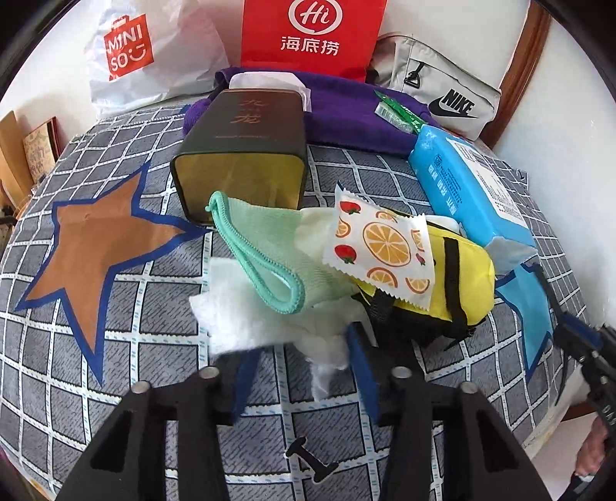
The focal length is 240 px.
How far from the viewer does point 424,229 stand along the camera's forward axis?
0.13 metres

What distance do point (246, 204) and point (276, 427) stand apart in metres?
0.11

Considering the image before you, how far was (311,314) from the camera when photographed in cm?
11.3

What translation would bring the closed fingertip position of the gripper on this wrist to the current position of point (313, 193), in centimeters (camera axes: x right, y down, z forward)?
(0.8, -9.7, 6.0)

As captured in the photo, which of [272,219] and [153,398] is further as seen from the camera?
[272,219]

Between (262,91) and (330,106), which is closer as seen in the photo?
(262,91)

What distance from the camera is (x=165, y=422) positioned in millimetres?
60

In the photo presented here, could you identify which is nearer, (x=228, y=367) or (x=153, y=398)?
(x=153, y=398)

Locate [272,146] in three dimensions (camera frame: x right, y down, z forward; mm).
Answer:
(-17, -65, 115)

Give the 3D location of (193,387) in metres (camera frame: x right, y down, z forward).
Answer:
(-0.038, 0.041, 0.066)

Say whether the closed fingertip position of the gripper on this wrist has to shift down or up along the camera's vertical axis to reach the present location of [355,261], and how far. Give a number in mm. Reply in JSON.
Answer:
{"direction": "up", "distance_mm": 38}

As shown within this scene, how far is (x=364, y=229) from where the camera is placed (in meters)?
0.11

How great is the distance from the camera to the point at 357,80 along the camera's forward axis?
1.070ft

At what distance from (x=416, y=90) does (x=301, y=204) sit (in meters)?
0.41

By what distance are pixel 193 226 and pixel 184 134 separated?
13.1 cm

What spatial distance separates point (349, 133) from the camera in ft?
0.71

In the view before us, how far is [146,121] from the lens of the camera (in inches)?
8.91

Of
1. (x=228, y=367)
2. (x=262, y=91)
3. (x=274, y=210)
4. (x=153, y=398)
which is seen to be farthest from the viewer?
(x=262, y=91)

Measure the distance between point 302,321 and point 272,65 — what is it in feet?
1.37

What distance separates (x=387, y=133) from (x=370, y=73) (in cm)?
27.0

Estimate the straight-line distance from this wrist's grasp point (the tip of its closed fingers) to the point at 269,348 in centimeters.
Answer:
2.3

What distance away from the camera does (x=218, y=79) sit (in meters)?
0.27

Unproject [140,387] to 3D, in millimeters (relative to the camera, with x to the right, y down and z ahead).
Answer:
(-58, 43, 61)

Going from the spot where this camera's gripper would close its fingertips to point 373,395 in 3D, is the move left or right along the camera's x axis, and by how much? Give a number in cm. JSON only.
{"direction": "right", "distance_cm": 2.4}

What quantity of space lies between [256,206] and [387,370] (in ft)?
0.32

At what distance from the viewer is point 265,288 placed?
9.0 centimetres

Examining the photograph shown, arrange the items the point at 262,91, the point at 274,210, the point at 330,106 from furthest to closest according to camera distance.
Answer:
the point at 330,106 > the point at 262,91 > the point at 274,210
